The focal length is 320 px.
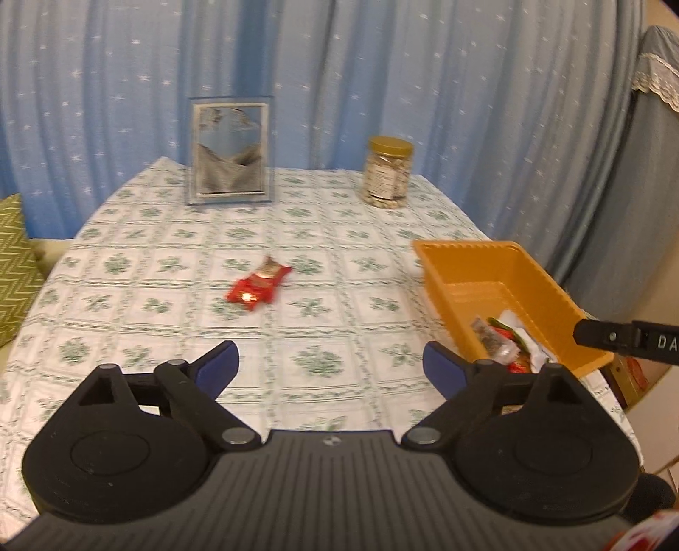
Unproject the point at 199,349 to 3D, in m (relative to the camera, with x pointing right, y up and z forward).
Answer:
(-0.146, -0.090, 0.323)

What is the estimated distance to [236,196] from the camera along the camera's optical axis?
0.58 m

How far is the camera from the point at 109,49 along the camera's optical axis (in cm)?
53.6

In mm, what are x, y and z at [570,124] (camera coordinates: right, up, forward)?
(948, 570, 894)

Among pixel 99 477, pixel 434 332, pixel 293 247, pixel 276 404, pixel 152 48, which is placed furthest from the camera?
pixel 152 48

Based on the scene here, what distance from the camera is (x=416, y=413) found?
0.29 metres

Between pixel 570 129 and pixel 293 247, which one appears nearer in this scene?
pixel 293 247

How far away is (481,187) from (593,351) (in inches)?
31.97

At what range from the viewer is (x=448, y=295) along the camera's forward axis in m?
0.35

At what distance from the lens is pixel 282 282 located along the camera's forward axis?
1.421 ft

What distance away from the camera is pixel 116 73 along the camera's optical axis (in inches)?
23.10

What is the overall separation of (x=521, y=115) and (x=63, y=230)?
1.60 meters

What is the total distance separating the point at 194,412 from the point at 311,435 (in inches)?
1.18

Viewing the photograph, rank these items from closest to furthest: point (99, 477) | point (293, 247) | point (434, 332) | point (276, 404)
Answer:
point (99, 477), point (276, 404), point (434, 332), point (293, 247)

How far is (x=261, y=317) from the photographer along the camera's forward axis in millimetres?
376

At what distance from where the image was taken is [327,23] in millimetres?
617

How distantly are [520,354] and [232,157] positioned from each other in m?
0.58

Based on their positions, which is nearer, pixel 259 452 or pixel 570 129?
pixel 259 452

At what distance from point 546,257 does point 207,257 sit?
1372mm

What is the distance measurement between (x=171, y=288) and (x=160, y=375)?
354 mm

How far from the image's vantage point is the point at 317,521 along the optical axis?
3.9cm

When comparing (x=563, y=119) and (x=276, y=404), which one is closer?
(x=276, y=404)

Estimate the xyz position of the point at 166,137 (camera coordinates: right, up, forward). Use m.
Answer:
(-0.450, 0.359, 0.733)
